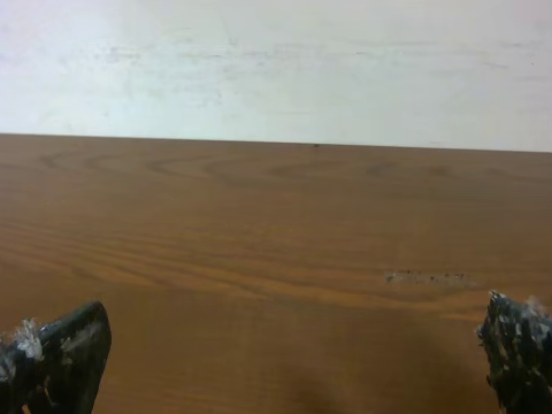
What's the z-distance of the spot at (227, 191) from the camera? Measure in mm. 498
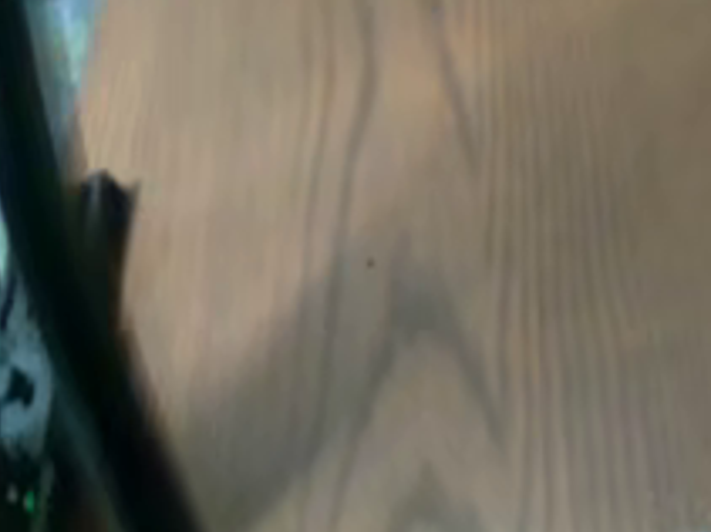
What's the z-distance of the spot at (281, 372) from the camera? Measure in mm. 477
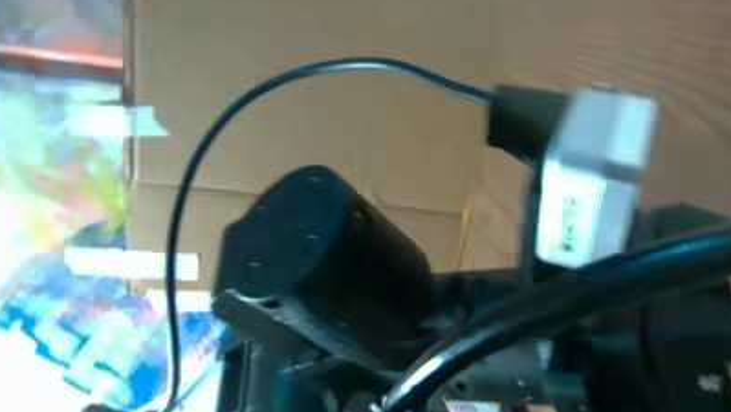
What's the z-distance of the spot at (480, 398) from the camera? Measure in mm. 234
